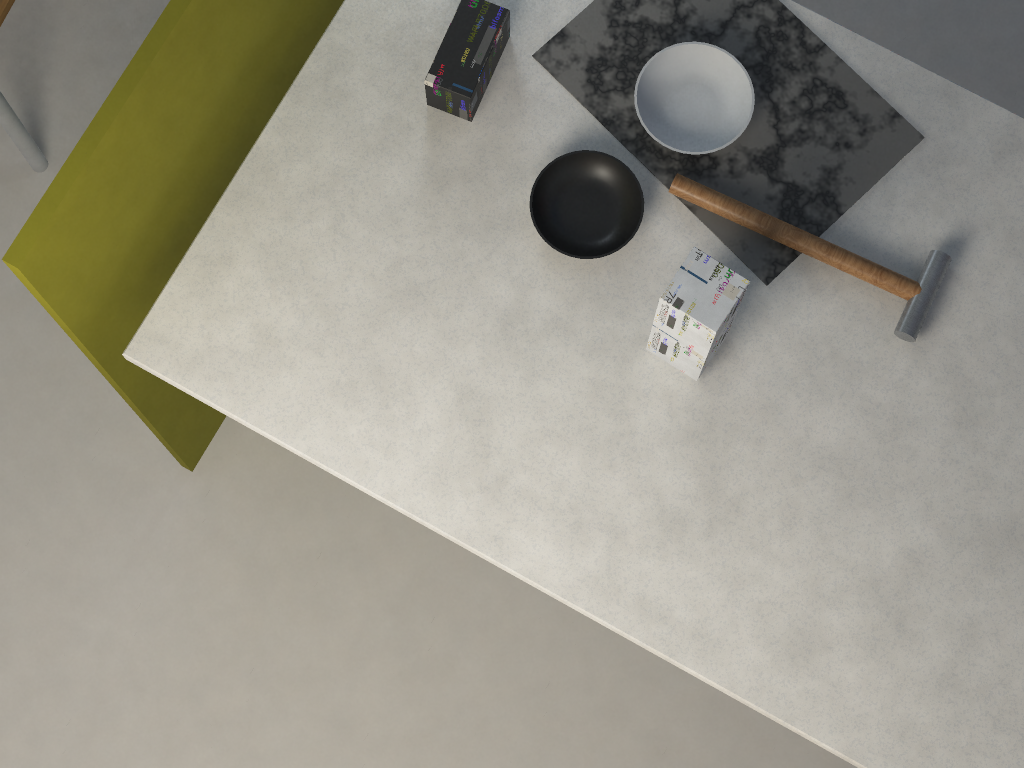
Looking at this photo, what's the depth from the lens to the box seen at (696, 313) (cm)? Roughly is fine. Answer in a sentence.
It's 204 cm away.
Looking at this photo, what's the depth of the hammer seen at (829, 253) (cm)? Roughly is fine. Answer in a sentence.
It's 225 cm away.
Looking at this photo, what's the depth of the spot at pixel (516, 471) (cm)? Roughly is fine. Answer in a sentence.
It's 222 cm away.
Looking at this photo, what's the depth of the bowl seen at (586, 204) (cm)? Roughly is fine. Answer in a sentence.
It's 229 cm away.
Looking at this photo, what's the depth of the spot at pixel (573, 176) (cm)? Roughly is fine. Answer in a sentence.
It's 229 cm away.
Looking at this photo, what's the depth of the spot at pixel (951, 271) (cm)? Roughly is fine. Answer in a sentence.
It's 227 cm away.
